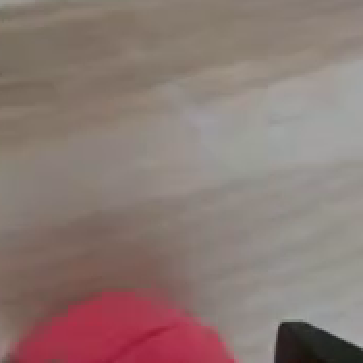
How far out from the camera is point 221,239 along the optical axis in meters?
0.158

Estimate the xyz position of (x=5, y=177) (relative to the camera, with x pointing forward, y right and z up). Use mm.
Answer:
(139, -37, 1)

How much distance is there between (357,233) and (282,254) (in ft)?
0.062

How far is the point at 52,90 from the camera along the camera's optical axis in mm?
136

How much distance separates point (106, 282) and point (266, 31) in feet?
0.210

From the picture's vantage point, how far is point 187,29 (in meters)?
0.141

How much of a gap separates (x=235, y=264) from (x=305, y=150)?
0.030 m

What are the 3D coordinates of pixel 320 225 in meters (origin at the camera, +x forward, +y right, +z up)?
(0.165, 0.032, -0.011)

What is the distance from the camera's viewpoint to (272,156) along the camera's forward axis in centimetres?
15.5

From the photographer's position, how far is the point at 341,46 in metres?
0.152

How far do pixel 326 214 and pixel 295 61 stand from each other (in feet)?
0.122

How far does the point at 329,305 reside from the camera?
17.3 centimetres

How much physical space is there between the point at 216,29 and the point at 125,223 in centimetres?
4.5

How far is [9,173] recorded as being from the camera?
13.9 centimetres

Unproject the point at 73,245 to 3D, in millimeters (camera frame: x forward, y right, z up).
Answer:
(148, -24, -14)

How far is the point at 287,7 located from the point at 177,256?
0.058 metres

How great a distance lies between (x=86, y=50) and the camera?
0.446ft

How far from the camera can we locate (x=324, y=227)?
16.5 cm
